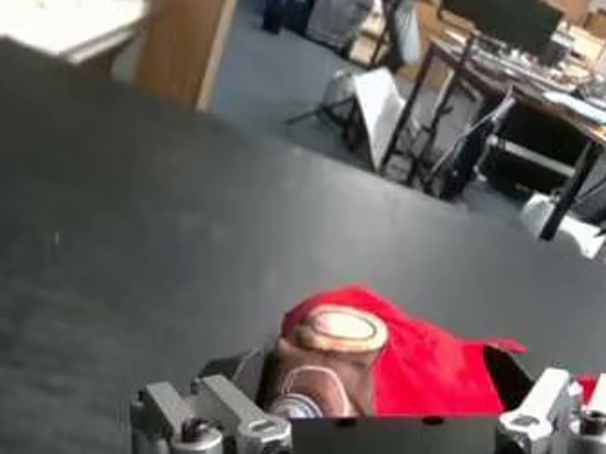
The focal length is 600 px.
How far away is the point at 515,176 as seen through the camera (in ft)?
12.85

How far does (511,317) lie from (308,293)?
0.17m

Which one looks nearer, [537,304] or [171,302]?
[171,302]

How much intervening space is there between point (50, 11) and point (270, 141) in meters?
0.34

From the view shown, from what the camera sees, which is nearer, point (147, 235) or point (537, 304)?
point (147, 235)

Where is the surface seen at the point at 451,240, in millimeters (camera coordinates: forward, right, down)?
(547, 137, 13)

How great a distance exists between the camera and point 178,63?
1.08 m

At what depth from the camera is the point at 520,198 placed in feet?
12.69

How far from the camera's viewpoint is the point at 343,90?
3.84 metres

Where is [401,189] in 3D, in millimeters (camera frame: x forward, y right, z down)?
(619, 104, -39)

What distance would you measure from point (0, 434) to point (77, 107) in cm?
33.9

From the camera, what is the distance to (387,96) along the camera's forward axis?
11.264 feet

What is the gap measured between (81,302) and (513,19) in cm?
208.5

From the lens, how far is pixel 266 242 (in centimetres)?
42.2

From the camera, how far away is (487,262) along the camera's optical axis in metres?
0.53

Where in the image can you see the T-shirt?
(449, 383)

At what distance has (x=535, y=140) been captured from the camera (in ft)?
12.73

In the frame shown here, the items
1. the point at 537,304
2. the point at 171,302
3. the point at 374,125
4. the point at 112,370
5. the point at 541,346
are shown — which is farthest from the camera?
the point at 374,125
